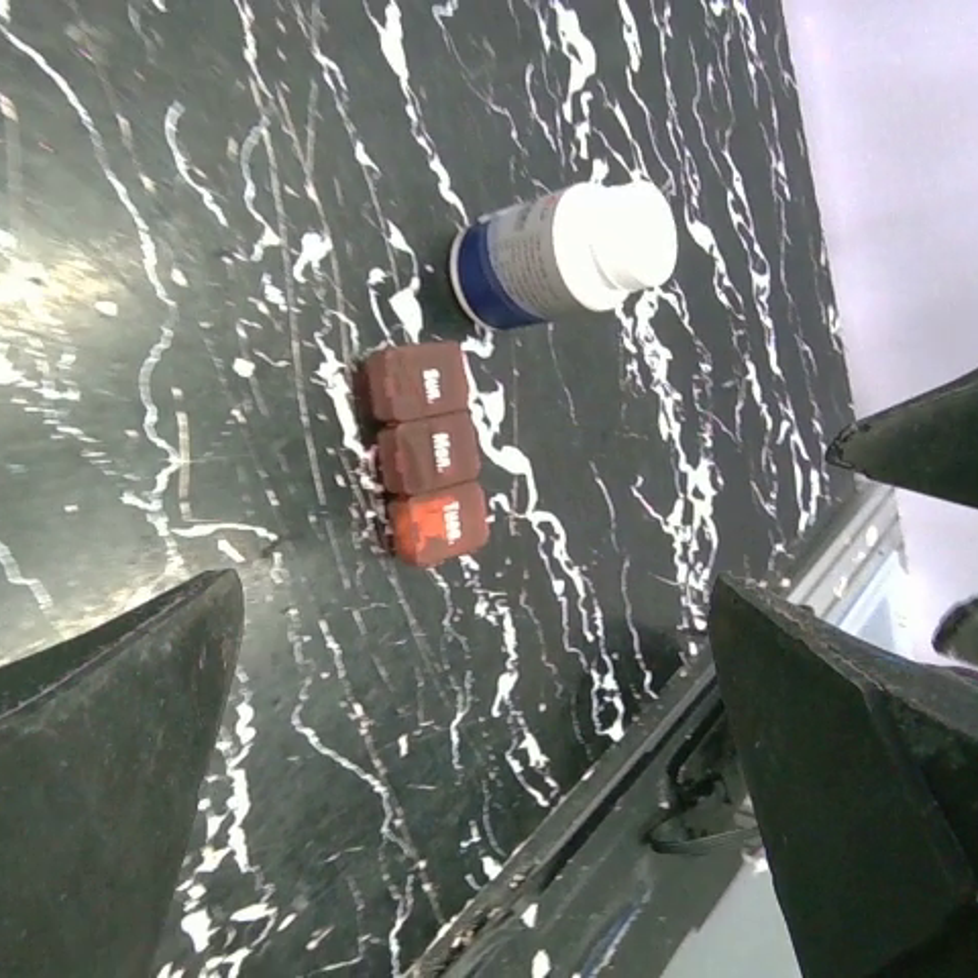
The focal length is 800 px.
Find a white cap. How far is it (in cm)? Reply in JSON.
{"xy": [632, 249], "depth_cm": 29.8}
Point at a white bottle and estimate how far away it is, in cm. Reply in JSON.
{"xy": [565, 253], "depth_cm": 30.4}
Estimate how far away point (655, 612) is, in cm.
46.1
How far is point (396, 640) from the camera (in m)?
0.33
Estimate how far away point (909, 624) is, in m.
0.75
